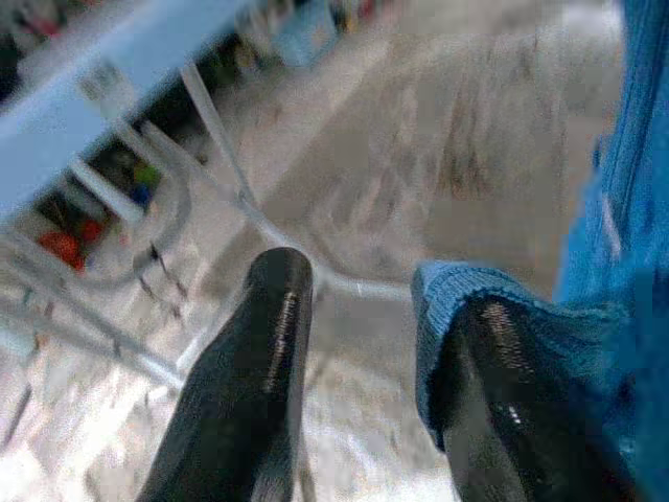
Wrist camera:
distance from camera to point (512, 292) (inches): 2.9
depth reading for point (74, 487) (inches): 42.0
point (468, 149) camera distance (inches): 46.4
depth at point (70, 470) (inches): 43.7
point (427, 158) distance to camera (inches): 48.5
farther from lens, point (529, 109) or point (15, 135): point (529, 109)
